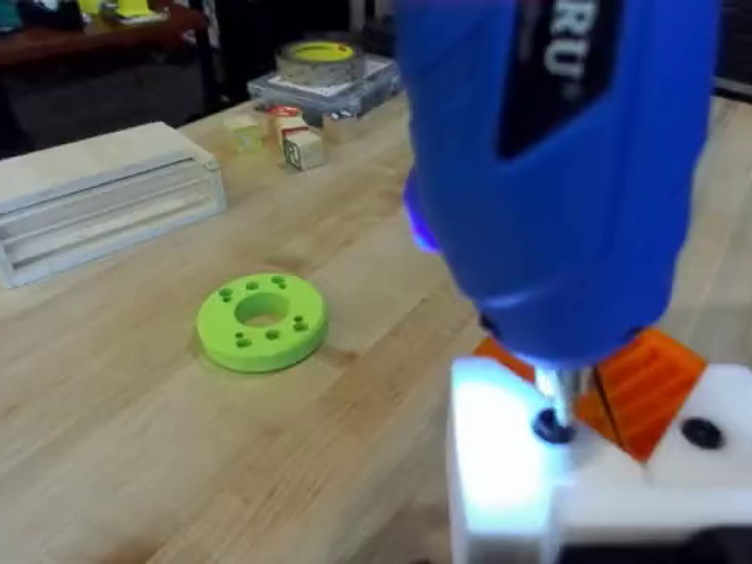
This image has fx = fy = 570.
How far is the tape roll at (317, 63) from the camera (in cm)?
71.6
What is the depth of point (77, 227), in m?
0.469
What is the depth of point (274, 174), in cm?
59.7
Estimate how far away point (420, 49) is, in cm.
9.3
